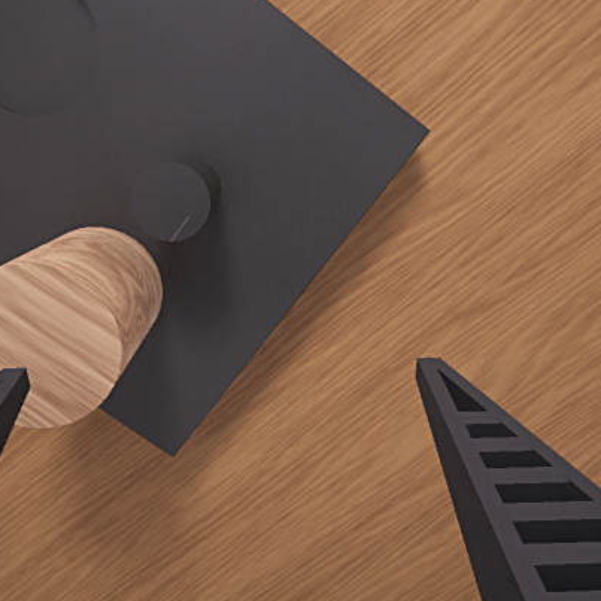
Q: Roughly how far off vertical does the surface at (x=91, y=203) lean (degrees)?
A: 90 deg
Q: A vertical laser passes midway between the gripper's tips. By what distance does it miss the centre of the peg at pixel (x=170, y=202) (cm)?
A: 3.5 cm
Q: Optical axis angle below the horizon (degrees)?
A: 74 deg
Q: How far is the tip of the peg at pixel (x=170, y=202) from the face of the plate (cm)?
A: 4.2 cm
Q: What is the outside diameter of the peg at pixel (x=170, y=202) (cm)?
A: 2.7 cm
